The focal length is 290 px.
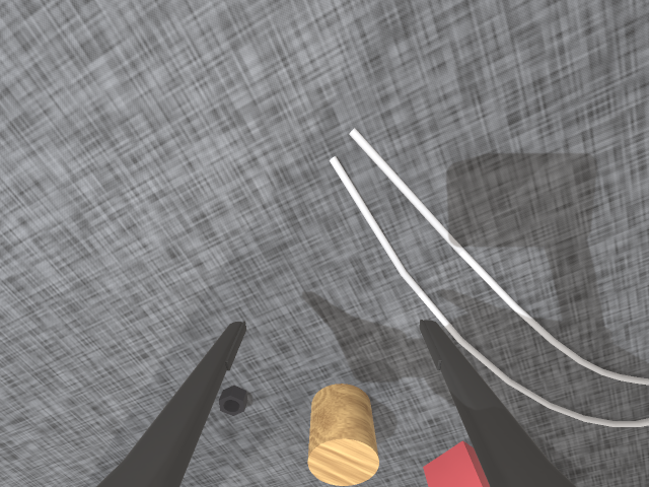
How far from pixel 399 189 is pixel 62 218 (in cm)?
17.7

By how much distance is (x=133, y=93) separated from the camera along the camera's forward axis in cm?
13.2

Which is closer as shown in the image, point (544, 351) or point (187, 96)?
point (187, 96)

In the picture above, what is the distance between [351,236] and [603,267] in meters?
0.139

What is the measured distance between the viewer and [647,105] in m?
0.130

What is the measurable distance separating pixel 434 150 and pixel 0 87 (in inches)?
7.93

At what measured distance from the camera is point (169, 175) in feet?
0.477

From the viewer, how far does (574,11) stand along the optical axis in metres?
0.118

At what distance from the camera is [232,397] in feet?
0.616

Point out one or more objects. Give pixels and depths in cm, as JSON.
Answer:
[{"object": "nut", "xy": [231, 405], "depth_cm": 19.7}, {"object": "cylinder", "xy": [342, 436], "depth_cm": 16.0}]

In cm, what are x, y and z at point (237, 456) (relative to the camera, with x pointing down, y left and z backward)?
(16.1, 6.6, -22.2)

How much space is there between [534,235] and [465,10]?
11.1cm

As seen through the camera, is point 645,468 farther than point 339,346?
Yes

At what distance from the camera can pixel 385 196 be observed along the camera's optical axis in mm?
147

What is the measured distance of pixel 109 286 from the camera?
169 mm

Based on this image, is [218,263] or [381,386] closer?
[218,263]

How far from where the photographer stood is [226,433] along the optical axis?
0.213 m

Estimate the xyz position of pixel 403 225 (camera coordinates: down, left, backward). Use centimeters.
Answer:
(-0.9, -4.1, -15.3)
